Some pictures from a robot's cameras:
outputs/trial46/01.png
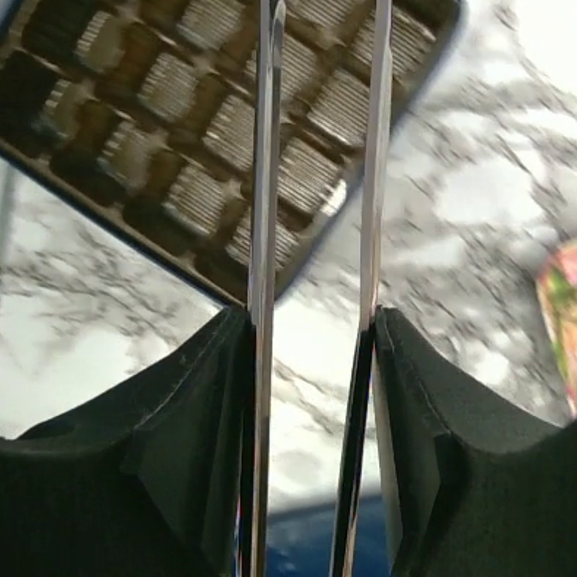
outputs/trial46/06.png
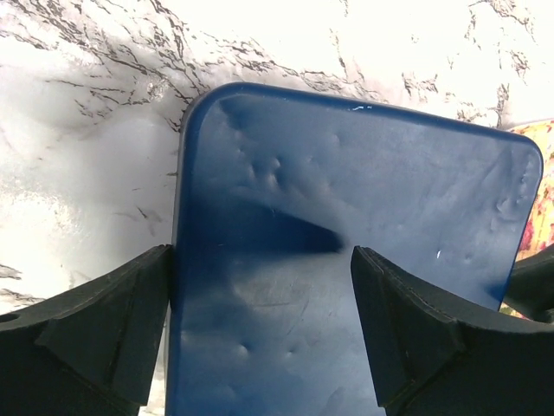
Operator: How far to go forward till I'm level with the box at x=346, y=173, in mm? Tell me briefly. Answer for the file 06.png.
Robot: 23 mm.
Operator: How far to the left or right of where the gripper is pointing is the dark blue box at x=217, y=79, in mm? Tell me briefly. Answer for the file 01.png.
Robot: Estimate: 59 mm left.
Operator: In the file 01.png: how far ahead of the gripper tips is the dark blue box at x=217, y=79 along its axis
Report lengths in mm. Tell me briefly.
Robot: 187 mm.
